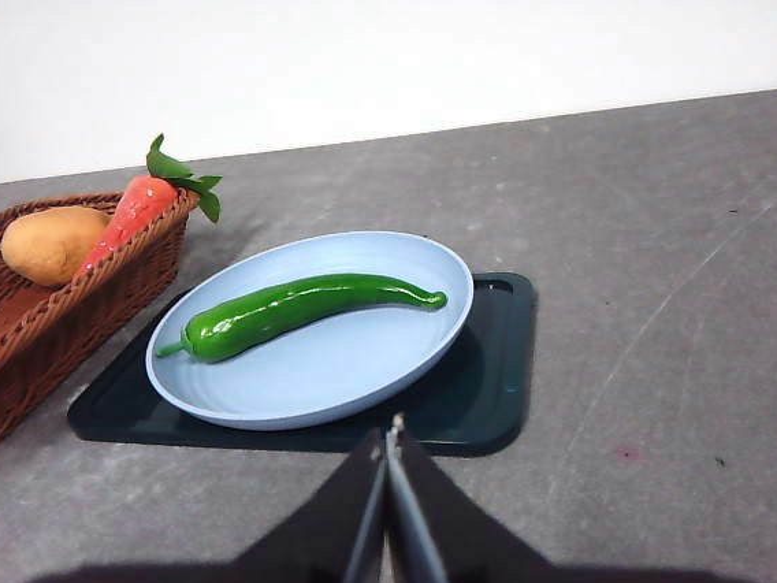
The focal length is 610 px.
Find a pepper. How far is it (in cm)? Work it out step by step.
Location: (249, 320)
Opposite edges: (180, 338), (411, 283)
Span in pixels = √((411 - 180)² + (338 - 283)²) = 237 px
Real span ≈ 14.4 cm
Distance = focal length × real span / span in pixels = 610 × 14.4 / 237 = 37.1 cm
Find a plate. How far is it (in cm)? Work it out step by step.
Location: (331, 368)
Opposite edges: (152, 384), (471, 278)
Span in pixels = √((471 - 152)² + (384 - 278)²) = 336 px
Real span ≈ 18.9 cm
Distance = focal length × real span / span in pixels = 610 × 18.9 / 336 = 34.3 cm
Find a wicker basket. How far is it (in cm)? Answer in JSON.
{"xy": [12, 335], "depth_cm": 34.1}
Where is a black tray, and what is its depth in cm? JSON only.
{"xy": [465, 409], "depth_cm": 31.0}
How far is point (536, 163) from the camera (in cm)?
58.3
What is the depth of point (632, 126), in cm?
61.3
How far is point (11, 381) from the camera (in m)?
0.351
